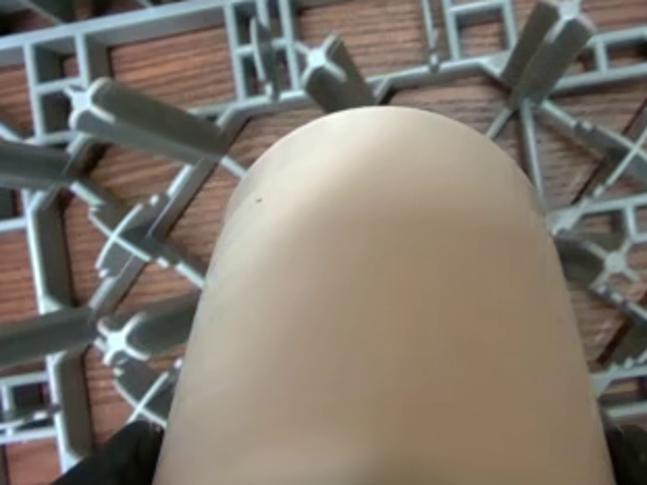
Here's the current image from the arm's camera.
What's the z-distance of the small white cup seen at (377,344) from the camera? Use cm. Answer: 7.8 cm.
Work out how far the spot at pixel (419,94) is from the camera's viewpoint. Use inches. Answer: 8.8 in.
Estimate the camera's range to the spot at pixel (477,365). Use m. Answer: 0.077 m.
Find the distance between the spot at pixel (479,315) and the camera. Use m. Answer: 0.083 m.
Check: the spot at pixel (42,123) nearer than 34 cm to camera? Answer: Yes.
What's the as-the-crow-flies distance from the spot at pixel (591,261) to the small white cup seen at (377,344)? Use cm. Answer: 7.8 cm.
